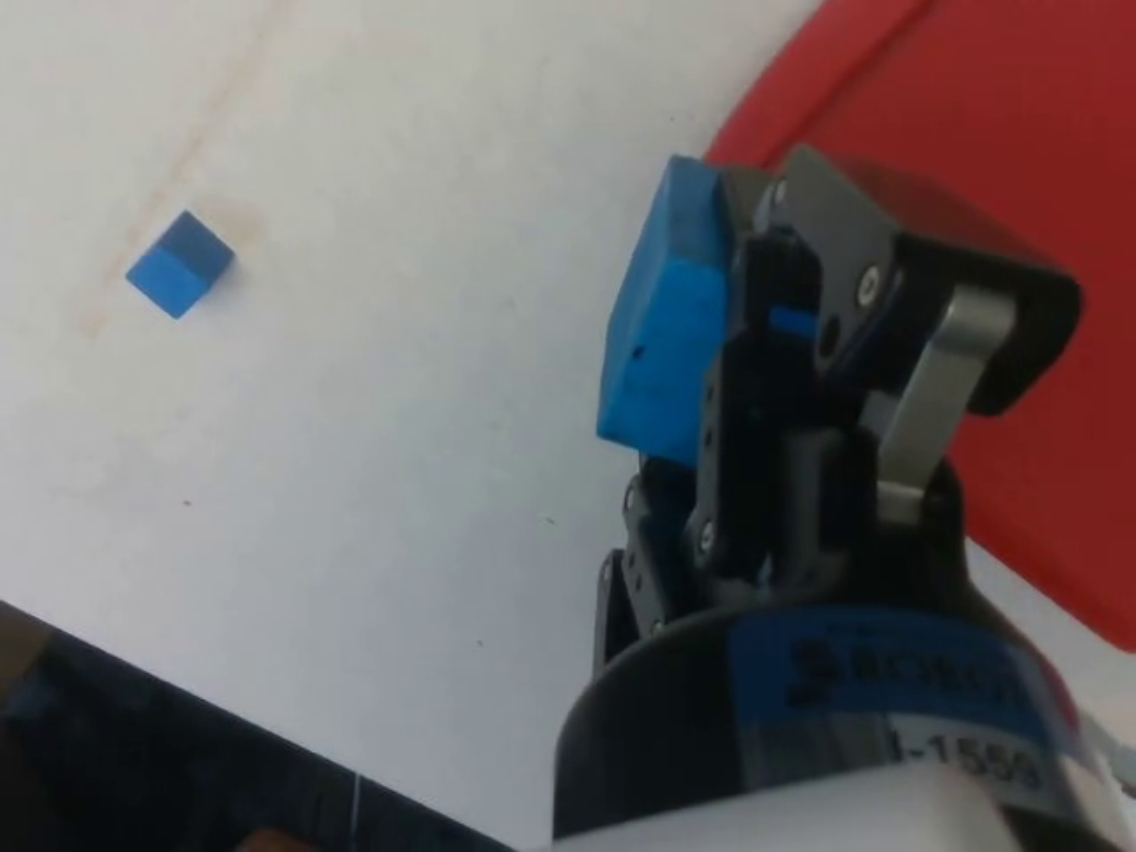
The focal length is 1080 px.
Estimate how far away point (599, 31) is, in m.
0.41
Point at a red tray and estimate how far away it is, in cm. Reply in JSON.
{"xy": [1012, 160], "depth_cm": 41.8}
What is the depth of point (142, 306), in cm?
51.9
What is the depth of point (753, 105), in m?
0.39
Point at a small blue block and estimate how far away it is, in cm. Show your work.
Location: (178, 263)
Opposite edges: (151, 299), (212, 232)
Size in pixels = √((212 − 151)² + (299 − 232)²) = 91 px
Real size ≈ 4.0 cm
Depth = focal length × real size ÷ size in pixels = 1080 × 4.0 ÷ 91 = 47.5 cm
